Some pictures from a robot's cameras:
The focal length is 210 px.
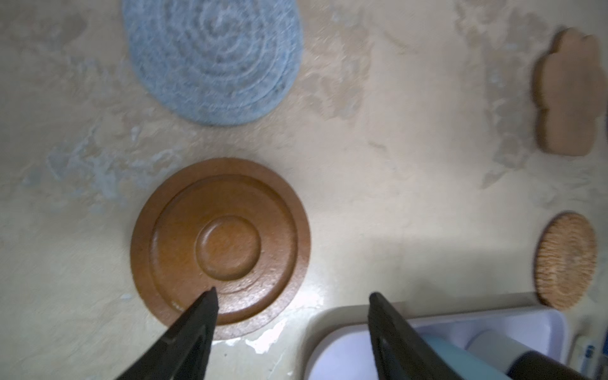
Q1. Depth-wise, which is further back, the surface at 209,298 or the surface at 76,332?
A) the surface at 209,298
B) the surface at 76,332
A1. B) the surface at 76,332

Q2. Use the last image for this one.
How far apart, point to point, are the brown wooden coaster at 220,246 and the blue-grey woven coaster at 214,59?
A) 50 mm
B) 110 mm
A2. B) 110 mm

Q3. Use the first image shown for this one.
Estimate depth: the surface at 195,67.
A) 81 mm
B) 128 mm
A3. B) 128 mm

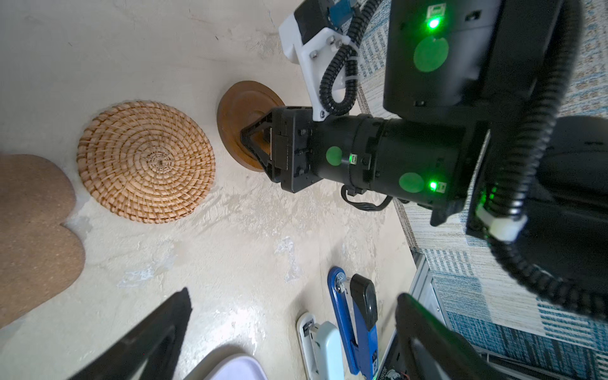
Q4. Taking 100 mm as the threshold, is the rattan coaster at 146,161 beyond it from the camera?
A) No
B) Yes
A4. B) Yes

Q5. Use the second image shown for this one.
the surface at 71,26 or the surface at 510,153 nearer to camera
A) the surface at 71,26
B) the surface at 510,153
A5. B) the surface at 510,153

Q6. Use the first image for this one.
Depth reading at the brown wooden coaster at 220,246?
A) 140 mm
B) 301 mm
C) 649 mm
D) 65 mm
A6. A) 140 mm

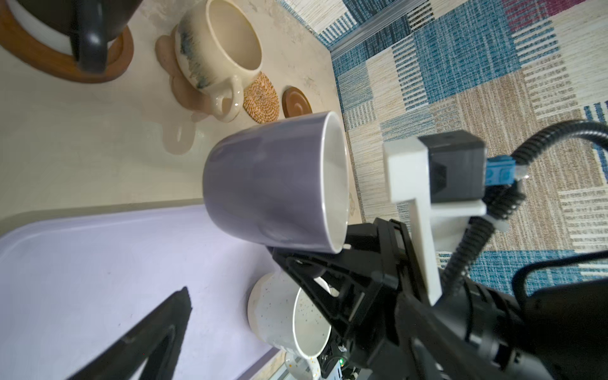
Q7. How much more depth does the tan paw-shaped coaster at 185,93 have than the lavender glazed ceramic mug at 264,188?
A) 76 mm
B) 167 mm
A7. B) 167 mm

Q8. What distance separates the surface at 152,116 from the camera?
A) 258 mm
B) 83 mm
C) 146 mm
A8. A) 258 mm

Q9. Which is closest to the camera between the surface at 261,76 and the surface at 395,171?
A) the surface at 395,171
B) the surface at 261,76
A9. A) the surface at 395,171

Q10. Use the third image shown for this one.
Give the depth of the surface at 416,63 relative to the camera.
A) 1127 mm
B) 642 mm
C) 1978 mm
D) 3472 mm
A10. B) 642 mm

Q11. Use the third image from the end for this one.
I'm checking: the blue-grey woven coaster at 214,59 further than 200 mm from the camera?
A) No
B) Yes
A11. A) No

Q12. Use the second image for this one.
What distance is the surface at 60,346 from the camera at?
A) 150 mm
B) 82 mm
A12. A) 150 mm

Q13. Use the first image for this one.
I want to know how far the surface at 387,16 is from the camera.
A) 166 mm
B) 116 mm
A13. A) 166 mm

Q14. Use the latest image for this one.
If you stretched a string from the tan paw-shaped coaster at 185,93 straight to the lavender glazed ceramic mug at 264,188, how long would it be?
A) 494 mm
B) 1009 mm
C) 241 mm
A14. C) 241 mm

